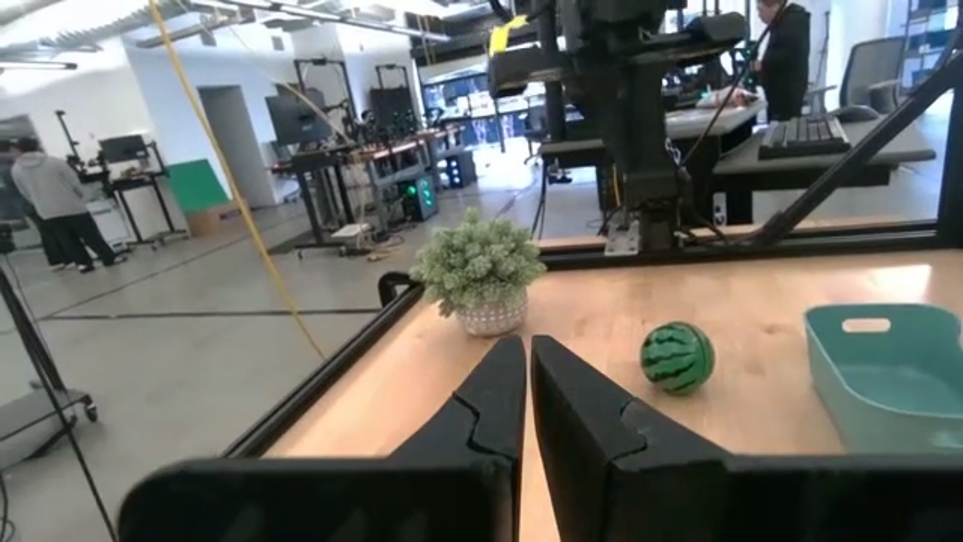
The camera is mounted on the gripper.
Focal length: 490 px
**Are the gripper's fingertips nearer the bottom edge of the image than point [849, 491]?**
No.

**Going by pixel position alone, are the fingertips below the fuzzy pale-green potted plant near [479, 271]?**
Yes.

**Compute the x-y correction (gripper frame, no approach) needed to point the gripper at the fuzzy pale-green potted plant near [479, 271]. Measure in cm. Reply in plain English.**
Aligning the claw with the fuzzy pale-green potted plant near [479, 271] in the gripper's own frame takes 1.8 centimetres to the left and 12.3 centimetres down.

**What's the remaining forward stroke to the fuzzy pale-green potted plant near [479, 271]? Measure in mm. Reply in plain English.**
The forward distance from the fingertips along the approach axis to the fuzzy pale-green potted plant near [479, 271] is 407 millimetres.

